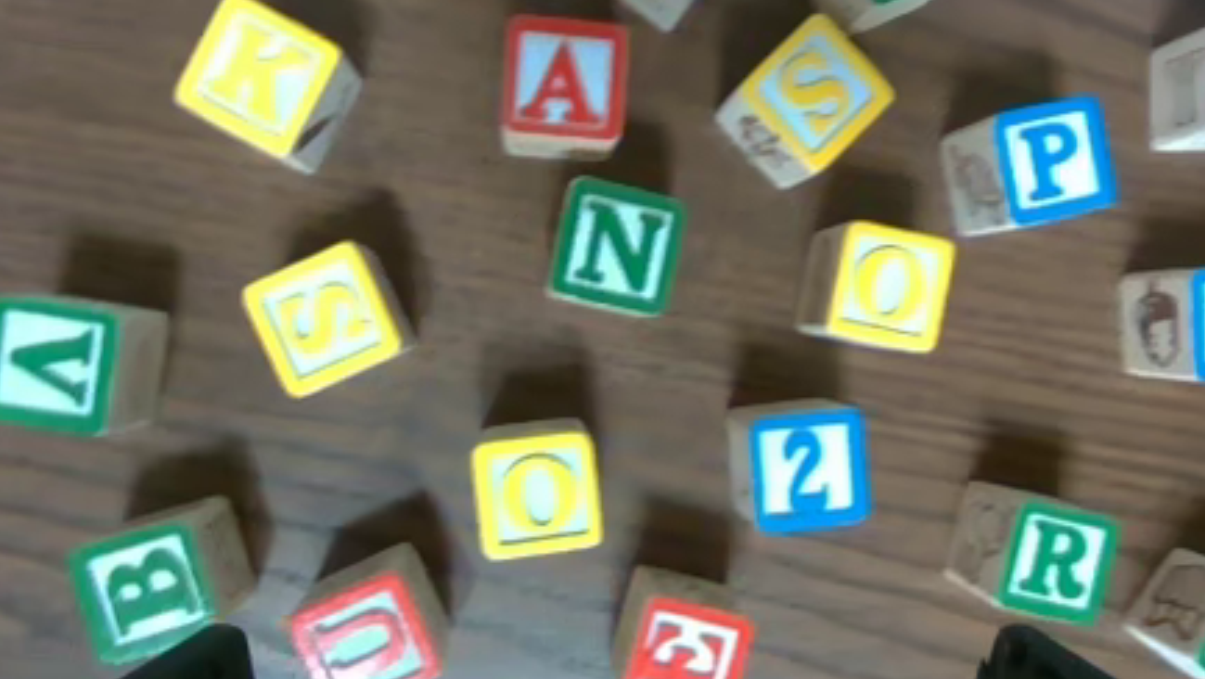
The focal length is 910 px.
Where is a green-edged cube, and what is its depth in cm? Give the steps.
Pixel: (619, 237)
Edge pixels: (604, 306), (631, 186)
Apparent span = √((631 - 604)² + (306 - 186)²) = 123 px
Physical span ≈ 3.0 cm
Depth = focal length × physical span / apparent span = 910 × 3.0 / 123 = 22.2 cm
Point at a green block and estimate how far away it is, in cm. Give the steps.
Pixel: (1064, 538)
Edge pixels: (1046, 615), (1073, 507)
Apparent span = √((1073 - 1046)² + (615 - 507)²) = 111 px
Physical span ≈ 3.0 cm
Depth = focal length × physical span / apparent span = 910 × 3.0 / 111 = 24.6 cm
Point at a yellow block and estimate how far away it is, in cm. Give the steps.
Pixel: (260, 68)
Edge pixels: (198, 44), (316, 105)
Apparent span = √((316 - 198)² + (105 - 44)²) = 133 px
Physical span ≈ 3.1 cm
Depth = focal length × physical span / apparent span = 910 × 3.1 / 133 = 21.2 cm
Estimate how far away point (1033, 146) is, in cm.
23.5
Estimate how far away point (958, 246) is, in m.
0.265
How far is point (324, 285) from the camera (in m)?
0.220
